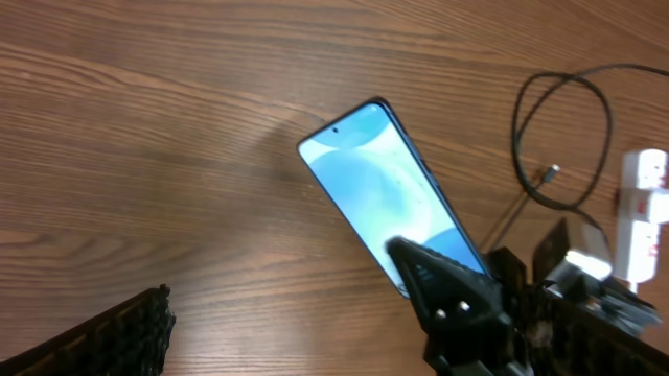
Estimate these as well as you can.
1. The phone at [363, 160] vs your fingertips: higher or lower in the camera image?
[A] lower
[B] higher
B
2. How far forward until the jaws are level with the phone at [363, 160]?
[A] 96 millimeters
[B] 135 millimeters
B
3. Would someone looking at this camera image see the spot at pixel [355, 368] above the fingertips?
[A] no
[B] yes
A
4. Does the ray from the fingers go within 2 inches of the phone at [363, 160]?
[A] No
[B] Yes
B
